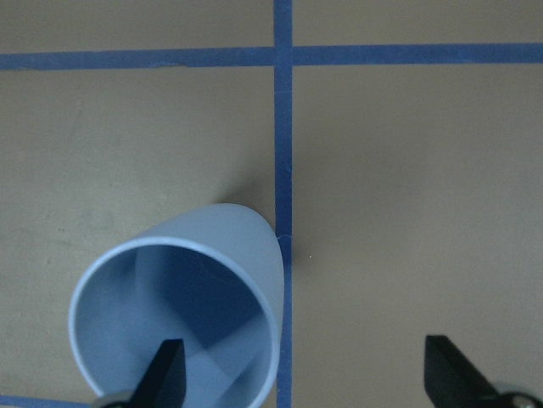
the point at (362,337) camera distance:
25 centimeters.
the point at (38,386) depth from viewpoint:
29 centimeters.
the point at (141,278) distance to camera:
19 centimeters.
the point at (173,216) range from camera:
24 centimeters.
the point at (362,337) distance from the point at (68,379):
21 centimeters.
camera range to the point at (68,379):
28 centimeters.
the point at (82,212) observed depth:
25 centimeters.
line length the point at (141,278) to the point at (173,216):
6 centimeters.
